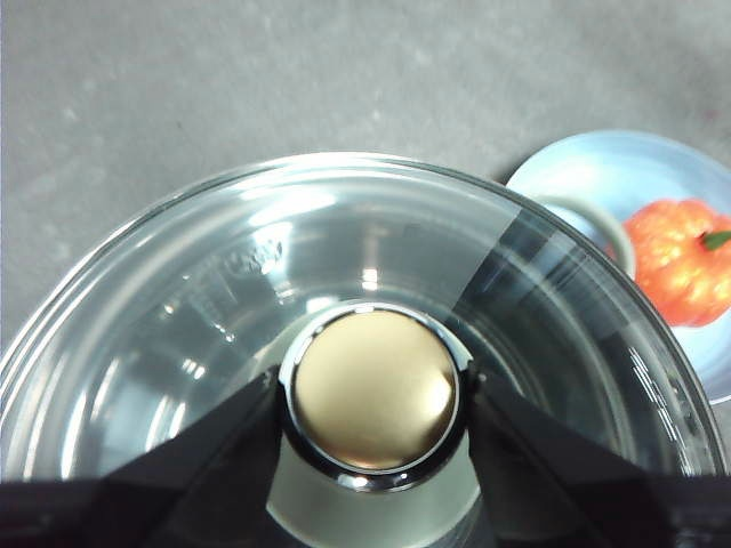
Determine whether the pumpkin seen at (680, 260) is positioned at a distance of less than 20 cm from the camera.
No
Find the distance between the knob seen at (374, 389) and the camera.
11.1 cm
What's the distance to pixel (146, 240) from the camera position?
21.2 cm
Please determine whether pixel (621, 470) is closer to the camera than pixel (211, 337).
Yes
